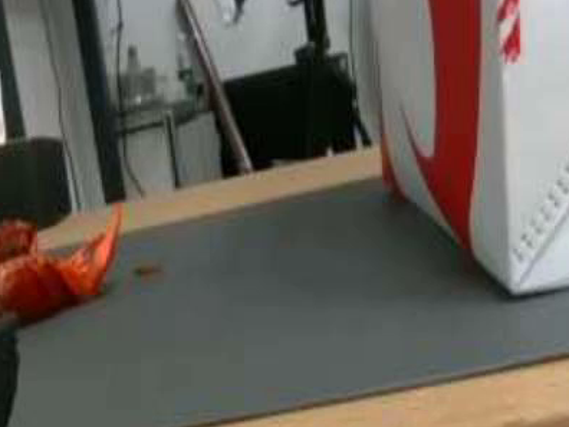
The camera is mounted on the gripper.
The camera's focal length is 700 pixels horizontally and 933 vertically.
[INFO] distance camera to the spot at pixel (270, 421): 21.2 centimeters.
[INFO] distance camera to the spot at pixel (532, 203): 25.7 centimeters.
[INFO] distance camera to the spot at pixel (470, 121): 28.7 centimeters.
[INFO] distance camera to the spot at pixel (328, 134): 223.9 centimeters.
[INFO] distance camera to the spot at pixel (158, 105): 196.1 centimeters.
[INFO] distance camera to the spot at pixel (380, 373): 22.6 centimeters.
